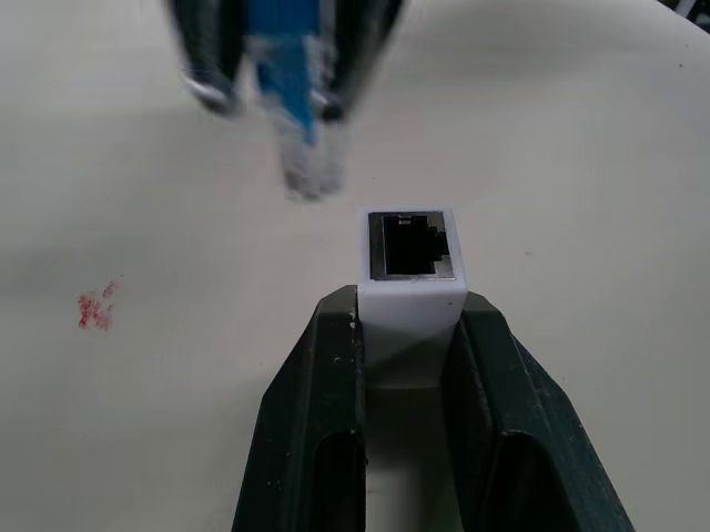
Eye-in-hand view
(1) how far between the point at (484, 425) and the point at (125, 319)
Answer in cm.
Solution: 8.5 cm.
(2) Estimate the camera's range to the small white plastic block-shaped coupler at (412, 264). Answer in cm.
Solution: 8.5 cm.
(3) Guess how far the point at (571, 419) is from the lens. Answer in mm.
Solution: 62 mm.
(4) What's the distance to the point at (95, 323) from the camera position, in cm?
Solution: 10.4 cm.
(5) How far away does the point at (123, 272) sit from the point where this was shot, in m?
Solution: 0.113 m.
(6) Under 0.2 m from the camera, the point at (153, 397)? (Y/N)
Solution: Y.
